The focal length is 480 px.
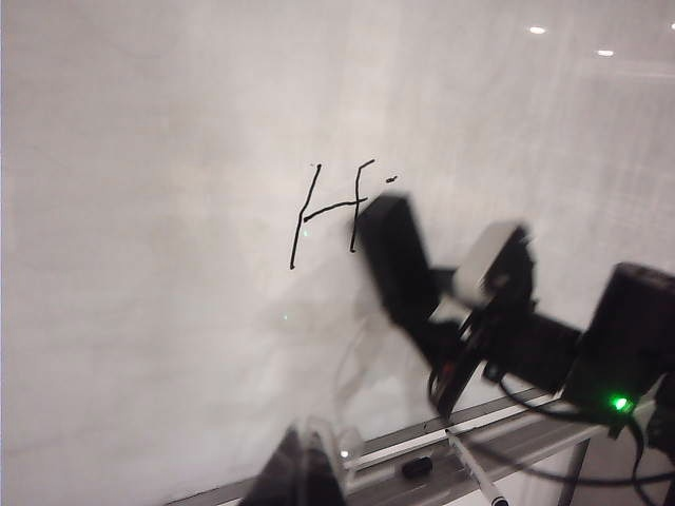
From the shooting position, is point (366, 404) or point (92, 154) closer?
point (92, 154)

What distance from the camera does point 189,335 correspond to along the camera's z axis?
0.366m

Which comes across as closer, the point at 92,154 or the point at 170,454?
the point at 92,154

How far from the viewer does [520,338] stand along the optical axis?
0.369m

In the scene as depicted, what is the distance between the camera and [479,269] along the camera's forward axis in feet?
1.079

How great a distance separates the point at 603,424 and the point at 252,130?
32.6 centimetres

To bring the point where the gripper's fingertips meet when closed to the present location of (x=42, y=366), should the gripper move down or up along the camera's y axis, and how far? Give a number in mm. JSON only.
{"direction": "down", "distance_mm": 36}

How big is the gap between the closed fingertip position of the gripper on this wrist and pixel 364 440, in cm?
45.9

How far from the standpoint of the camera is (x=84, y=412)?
1.131 ft

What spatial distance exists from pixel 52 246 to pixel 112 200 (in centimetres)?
4.4

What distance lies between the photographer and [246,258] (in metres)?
0.368

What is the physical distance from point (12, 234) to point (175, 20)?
0.159 meters

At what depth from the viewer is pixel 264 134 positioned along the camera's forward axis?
1.119 ft

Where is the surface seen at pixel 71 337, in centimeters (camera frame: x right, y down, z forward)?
(-18.4, 5.6, 32.1)

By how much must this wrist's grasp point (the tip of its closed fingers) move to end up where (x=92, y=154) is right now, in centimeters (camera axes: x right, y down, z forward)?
(-14.3, -9.8, 19.4)

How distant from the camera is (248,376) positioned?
0.409 meters

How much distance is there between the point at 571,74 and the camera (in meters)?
0.494

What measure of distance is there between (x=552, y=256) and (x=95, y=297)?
499 mm

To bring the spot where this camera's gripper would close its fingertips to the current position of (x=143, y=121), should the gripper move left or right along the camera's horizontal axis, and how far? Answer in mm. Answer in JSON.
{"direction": "left", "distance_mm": 116}

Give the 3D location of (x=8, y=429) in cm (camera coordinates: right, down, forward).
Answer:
(-22.7, 11.8, 32.1)

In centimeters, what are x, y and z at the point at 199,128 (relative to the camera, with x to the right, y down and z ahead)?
(-9.6, -8.3, 31.6)

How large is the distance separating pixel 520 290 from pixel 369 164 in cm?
15.6

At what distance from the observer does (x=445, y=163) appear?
1.458 ft

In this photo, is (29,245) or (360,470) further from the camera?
(360,470)

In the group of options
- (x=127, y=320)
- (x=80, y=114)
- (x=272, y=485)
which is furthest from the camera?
(x=127, y=320)

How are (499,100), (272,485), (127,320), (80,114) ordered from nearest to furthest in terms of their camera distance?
(272,485), (80,114), (127,320), (499,100)

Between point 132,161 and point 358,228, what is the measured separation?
0.184 meters
